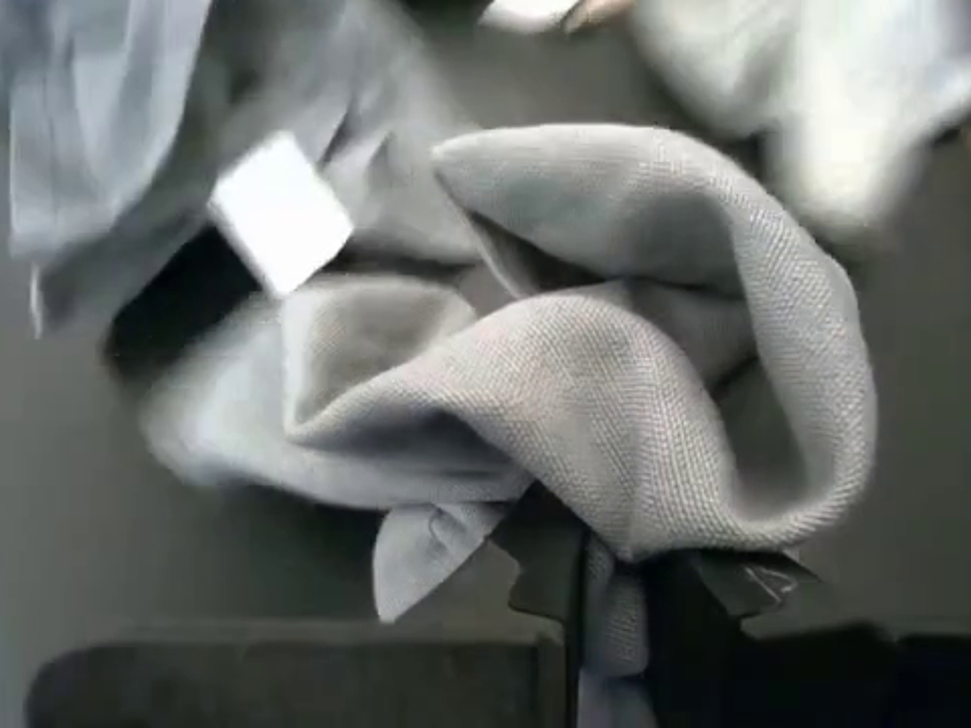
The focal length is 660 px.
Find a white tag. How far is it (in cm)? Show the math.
Position in the image: (282, 219)
Opposite edges: (236, 247), (323, 182)
Apparent size = √((323 − 236)² + (247 − 182)²) = 109 px
Real size ≈ 4.0 cm
Depth = focal length × real size ÷ apparent size = 660 × 4.0 ÷ 109 = 24.2 cm
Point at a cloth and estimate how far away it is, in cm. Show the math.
Position in the image: (138, 89)
Opposite edges: (13, 161), (441, 92)
Apparent size = √((441 − 13)² + (161 − 92)²) = 434 px
Real size ≈ 16.4 cm
Depth = focal length × real size ÷ apparent size = 660 × 16.4 ÷ 434 = 24.9 cm
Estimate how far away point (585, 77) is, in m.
0.291
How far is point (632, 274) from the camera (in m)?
0.119
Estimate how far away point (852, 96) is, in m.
0.245
